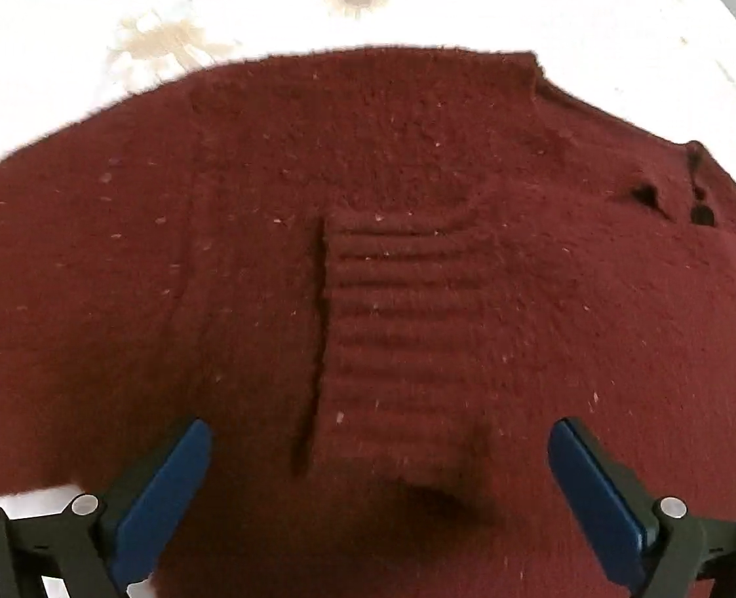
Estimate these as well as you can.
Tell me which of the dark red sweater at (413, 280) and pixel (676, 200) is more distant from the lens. Pixel (676, 200), by depth.
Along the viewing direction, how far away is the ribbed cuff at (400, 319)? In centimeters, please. Estimated at 13.5cm.
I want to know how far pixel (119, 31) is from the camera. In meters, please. It's about 0.151m away.
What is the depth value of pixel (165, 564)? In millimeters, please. Maybe 109mm.
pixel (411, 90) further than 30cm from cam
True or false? False.
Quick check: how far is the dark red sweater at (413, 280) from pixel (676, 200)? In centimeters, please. Around 17.5cm, point to point.
